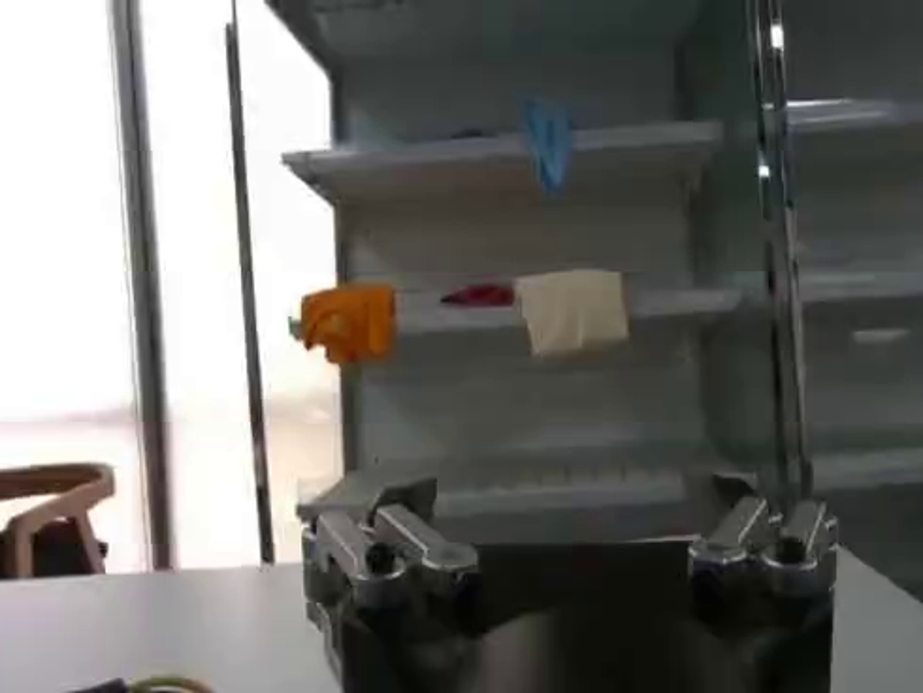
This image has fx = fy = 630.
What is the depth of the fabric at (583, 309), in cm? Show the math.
Physical size ≈ 19.2 cm
Opposite edges: (525, 318), (624, 304)
Apparent size = √((624 - 525)² + (318 - 304)²) = 100 px
Depth = focal length · physical size / apparent size = 630 · 19.2 / 100 = 121.0 cm
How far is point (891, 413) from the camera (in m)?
1.546
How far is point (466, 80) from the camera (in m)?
1.638
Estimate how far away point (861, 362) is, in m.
1.544
